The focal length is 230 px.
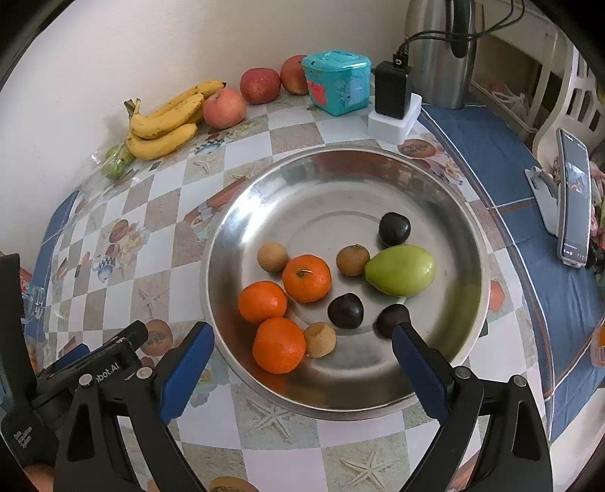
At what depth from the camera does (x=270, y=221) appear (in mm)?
226

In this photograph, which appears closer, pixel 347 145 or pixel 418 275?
pixel 418 275

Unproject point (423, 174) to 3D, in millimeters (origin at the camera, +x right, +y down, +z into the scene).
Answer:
(115, -81, 185)

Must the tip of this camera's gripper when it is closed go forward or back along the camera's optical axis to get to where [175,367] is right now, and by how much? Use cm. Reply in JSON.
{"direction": "back", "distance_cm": 5.8}

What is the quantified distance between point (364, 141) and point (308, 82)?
0.133 metres

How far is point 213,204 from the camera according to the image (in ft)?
0.839

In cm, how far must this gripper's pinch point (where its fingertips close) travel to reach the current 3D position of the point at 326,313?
5.7

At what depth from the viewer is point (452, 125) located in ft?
0.828

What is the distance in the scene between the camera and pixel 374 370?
6.15 inches

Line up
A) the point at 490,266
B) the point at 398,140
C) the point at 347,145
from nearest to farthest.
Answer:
1. the point at 490,266
2. the point at 347,145
3. the point at 398,140

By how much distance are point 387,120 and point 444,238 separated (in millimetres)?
161

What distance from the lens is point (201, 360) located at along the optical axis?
9.5 centimetres

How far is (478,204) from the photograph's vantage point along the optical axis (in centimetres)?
19.4

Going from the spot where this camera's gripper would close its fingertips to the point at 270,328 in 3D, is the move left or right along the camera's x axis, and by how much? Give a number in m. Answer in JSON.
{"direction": "left", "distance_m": 0.022}

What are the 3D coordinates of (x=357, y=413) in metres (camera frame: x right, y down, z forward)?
(0.035, 0.095, 0.119)

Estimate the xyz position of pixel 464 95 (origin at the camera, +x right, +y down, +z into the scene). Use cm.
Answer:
(29.1, -29.4, 25.7)

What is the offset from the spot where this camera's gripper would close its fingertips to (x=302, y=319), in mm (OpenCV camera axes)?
(0, 12, 55)

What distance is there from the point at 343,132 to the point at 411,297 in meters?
0.225

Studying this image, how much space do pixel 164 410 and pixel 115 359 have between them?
0.090 meters

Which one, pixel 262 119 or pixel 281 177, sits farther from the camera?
pixel 262 119

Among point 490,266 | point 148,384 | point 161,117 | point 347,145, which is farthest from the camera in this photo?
point 161,117

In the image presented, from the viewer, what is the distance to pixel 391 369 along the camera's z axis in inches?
6.00

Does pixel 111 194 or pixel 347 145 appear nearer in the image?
pixel 347 145

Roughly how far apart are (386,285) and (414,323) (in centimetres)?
4.3

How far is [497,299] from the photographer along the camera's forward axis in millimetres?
153

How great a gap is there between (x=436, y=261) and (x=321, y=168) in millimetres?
143

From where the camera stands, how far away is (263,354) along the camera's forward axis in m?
0.142
